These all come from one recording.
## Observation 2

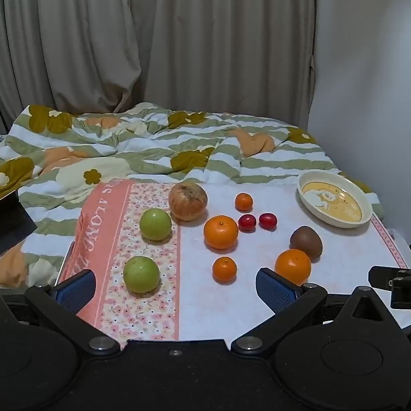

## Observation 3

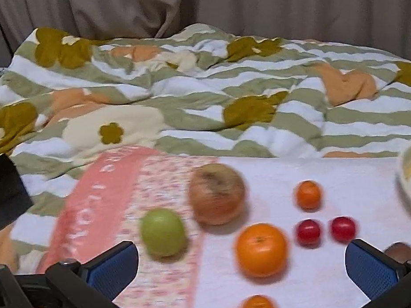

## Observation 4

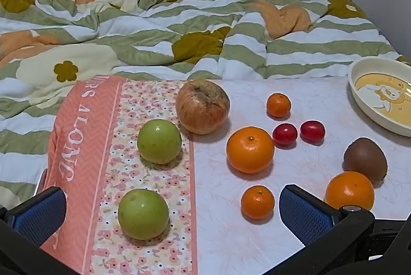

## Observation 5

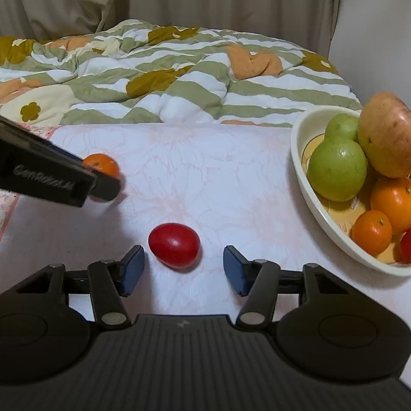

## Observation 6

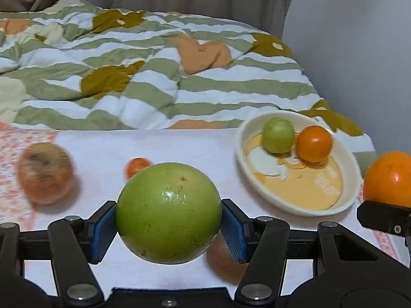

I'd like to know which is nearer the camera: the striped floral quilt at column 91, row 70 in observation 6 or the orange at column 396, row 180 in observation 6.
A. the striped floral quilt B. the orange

B

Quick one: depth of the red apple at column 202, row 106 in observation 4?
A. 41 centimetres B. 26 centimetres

A

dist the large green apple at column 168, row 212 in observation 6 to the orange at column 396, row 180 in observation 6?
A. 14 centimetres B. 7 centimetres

A

